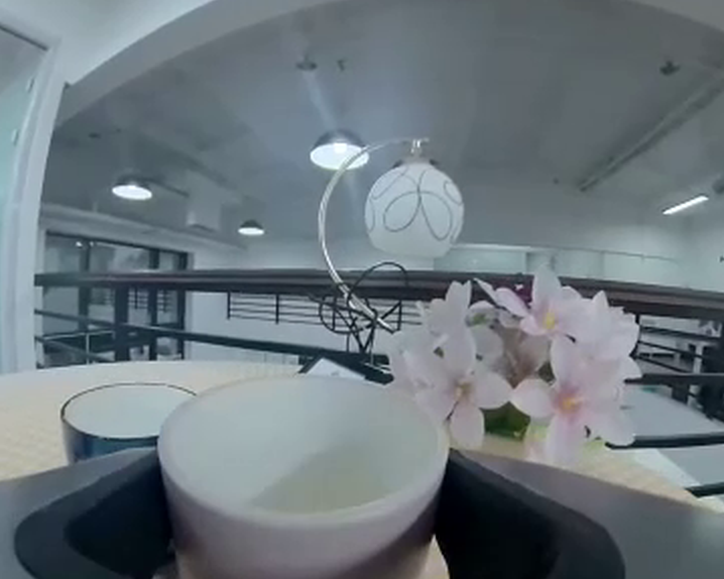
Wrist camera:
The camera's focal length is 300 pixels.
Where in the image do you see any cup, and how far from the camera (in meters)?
(299, 531), 0.051 meters

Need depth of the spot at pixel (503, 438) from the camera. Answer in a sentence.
Relative to the camera, the spot at pixel (503, 438) sits at a depth of 0.205 meters.

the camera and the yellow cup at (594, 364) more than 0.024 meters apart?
This image doesn't seem to have a yellow cup in it.

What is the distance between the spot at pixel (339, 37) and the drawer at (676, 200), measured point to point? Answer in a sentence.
The camera can't see the drawer from here.

